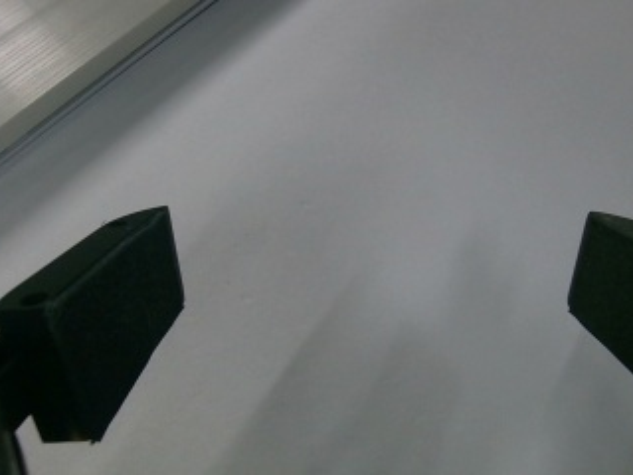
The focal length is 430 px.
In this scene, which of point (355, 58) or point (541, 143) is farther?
point (355, 58)

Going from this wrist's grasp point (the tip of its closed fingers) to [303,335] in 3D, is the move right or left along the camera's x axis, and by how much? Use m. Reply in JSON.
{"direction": "left", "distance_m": 0.022}

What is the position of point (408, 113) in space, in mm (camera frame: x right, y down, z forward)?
(40, -53, 182)

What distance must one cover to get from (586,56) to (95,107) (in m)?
0.23

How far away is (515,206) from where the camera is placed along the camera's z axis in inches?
5.94

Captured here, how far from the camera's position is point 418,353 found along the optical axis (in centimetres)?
13.2

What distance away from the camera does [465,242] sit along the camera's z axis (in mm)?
147

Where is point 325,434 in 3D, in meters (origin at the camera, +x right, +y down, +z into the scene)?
(0.003, 0.058, 0.125)

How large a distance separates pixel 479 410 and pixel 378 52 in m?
0.16

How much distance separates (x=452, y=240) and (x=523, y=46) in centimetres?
10.9

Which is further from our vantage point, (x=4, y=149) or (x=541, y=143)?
(x=4, y=149)

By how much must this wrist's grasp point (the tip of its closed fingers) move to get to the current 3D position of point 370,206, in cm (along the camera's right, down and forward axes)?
(0.3, -1.4, 5.1)

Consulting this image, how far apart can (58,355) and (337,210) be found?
111mm

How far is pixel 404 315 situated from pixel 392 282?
1.3 centimetres

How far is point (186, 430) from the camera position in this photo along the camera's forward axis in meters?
0.13

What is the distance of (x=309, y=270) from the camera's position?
0.503ft

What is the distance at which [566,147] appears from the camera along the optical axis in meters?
0.16

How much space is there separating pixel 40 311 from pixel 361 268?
102 mm

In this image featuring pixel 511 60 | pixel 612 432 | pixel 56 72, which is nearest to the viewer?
pixel 612 432

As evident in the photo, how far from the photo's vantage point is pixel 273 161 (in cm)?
18.2

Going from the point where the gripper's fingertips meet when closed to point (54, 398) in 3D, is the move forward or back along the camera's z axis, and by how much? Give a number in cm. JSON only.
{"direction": "back", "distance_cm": 4.1}

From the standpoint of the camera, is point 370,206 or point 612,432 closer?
point 612,432

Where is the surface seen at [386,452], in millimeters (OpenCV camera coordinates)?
(20, 61, 120)

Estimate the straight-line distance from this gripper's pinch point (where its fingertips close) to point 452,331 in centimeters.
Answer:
4.4

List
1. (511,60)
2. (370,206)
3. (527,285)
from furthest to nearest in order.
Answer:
(511,60) > (370,206) > (527,285)

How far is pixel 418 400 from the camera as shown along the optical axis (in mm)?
125

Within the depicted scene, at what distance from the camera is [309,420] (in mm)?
128
